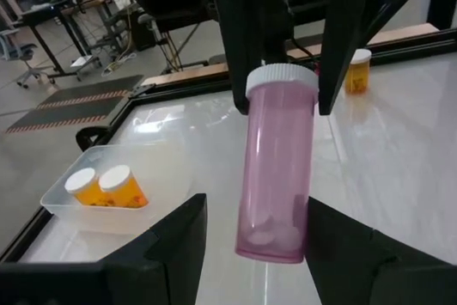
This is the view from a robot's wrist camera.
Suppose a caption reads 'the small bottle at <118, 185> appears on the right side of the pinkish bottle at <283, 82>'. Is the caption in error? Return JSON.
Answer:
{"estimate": "yes"}
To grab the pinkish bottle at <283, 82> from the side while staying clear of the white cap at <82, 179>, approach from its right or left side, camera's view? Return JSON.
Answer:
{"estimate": "right"}
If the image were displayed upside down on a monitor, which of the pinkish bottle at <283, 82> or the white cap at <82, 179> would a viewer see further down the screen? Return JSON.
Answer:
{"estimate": "the pinkish bottle"}
